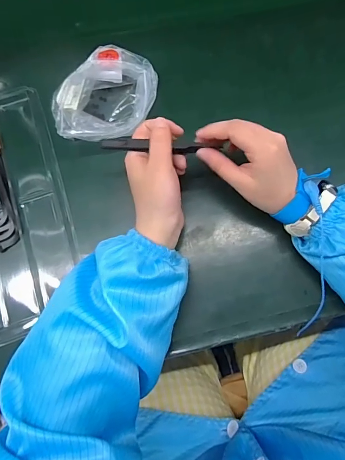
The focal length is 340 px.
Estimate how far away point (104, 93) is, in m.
0.368
